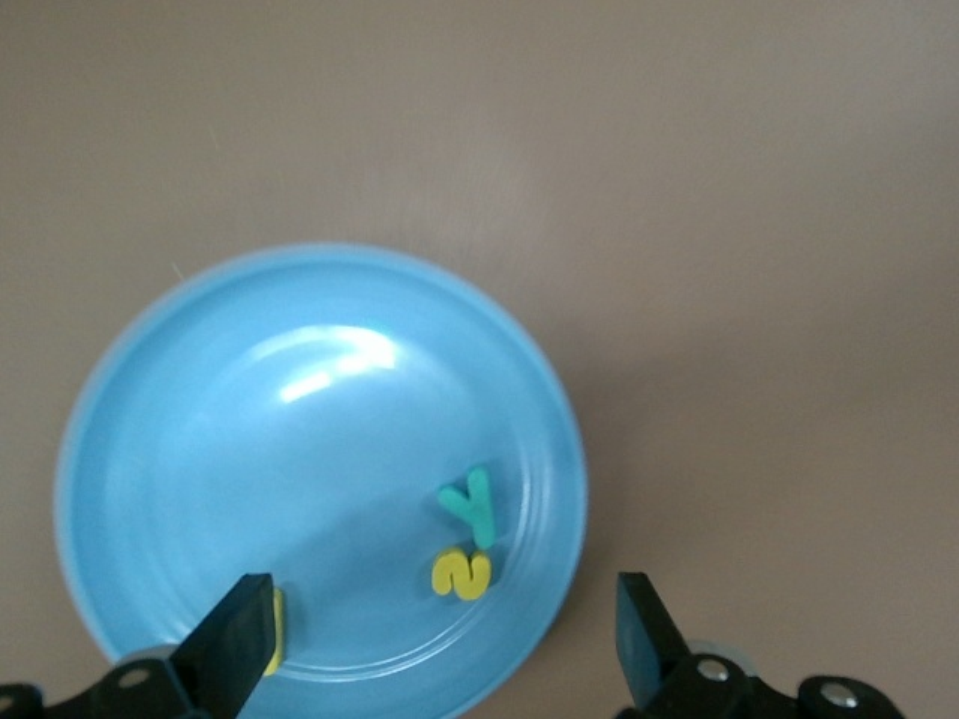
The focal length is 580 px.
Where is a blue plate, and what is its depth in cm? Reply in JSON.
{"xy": [277, 423], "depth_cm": 23.4}
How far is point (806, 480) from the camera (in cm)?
27.3
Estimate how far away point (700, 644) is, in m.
0.263
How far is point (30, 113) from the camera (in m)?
0.225
